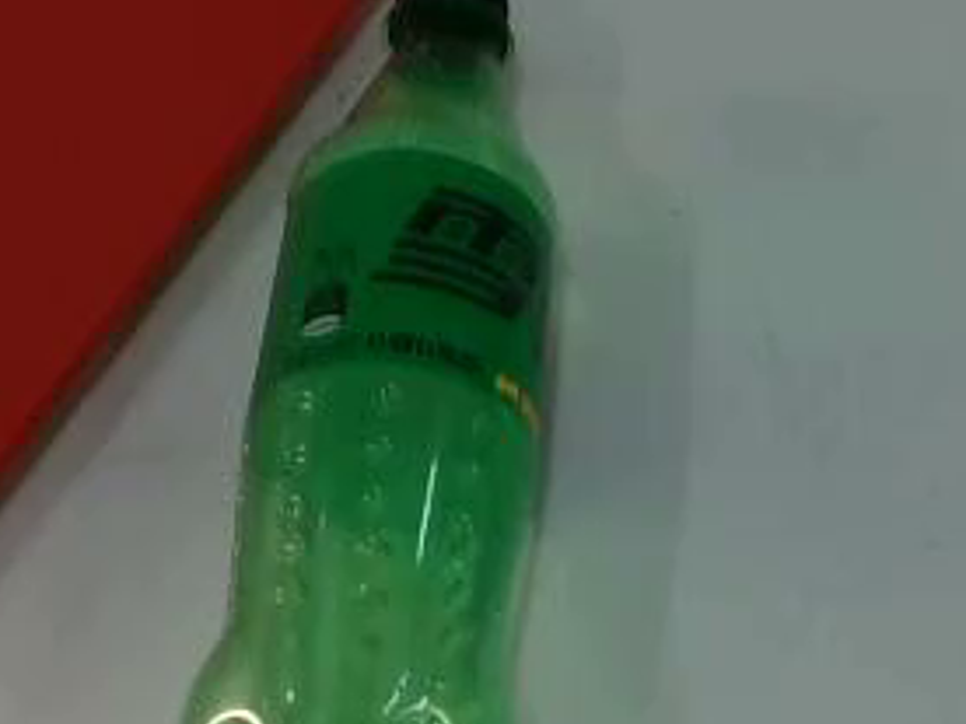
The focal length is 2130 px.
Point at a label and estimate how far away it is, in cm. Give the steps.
Position in the image: (411, 250)
Endpoints: (282, 256), (544, 303)
Size in the image = sqrt((544 - 282)^2 + (303 - 256)^2) = 266 px
Actual size: about 5.7 cm
Distance = focal length * actual size / size in the image = 2130 * 5.7 / 266 = 45.6 cm
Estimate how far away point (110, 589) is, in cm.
46.8
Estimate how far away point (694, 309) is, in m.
0.514
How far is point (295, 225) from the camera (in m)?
0.473
